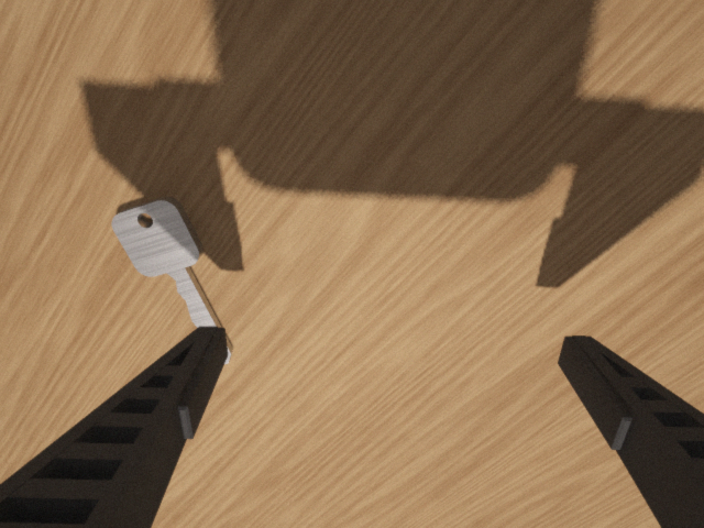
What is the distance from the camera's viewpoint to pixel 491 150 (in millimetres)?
107

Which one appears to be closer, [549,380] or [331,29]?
[331,29]

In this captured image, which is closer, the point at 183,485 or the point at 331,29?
the point at 331,29

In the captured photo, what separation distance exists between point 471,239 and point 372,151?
34 millimetres

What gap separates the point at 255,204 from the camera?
0.378ft

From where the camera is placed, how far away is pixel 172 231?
0.116 metres

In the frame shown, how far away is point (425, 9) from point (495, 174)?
0.131 feet

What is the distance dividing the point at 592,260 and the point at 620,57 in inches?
1.90

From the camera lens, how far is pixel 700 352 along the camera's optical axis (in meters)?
0.129

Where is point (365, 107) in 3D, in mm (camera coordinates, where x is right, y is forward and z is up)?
(3, 104, 36)

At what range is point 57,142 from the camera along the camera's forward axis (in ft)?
0.363

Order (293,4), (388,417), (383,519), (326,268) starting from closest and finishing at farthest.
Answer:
1. (293,4)
2. (326,268)
3. (388,417)
4. (383,519)

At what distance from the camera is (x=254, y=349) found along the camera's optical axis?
13.5cm

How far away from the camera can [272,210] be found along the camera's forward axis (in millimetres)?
116

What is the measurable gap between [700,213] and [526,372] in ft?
0.198

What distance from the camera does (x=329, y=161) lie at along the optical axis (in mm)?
110

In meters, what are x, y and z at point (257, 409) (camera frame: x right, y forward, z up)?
(-0.030, 0.146, -0.047)
